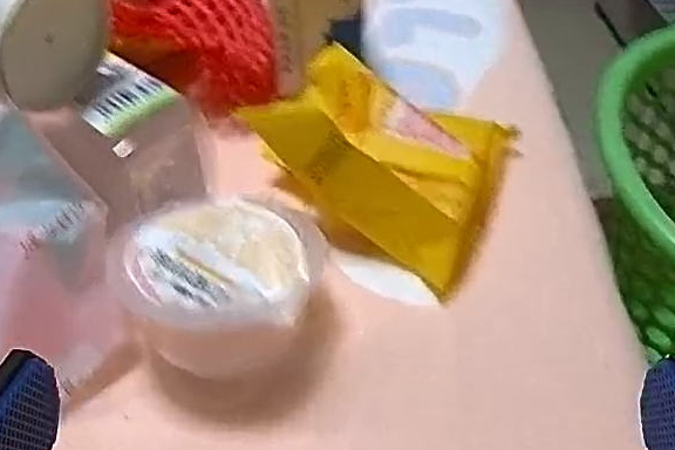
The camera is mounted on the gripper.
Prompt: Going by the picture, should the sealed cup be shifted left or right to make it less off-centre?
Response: Right

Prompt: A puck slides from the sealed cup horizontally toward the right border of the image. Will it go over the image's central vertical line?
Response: Yes

